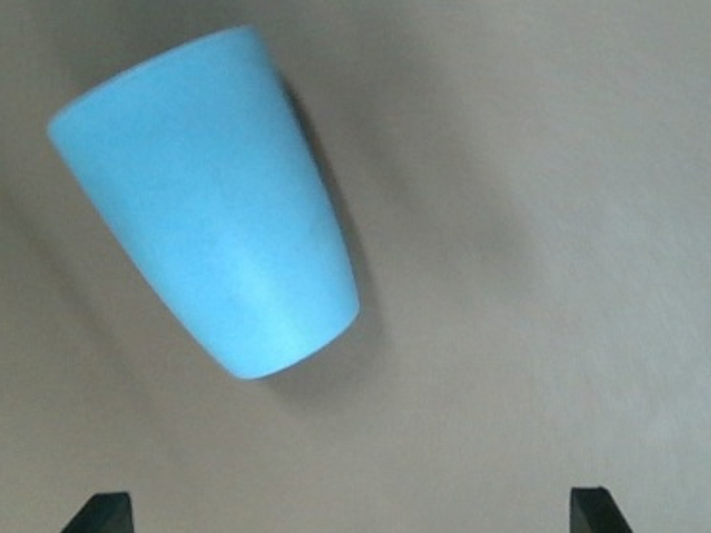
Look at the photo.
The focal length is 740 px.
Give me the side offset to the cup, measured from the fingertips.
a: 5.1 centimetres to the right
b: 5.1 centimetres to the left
b: 5.1 centimetres to the left

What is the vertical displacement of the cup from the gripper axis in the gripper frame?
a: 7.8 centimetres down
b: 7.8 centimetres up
b: 7.8 centimetres up

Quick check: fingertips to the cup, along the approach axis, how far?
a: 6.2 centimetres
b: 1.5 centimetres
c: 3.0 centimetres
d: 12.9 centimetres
a: 6.2 centimetres

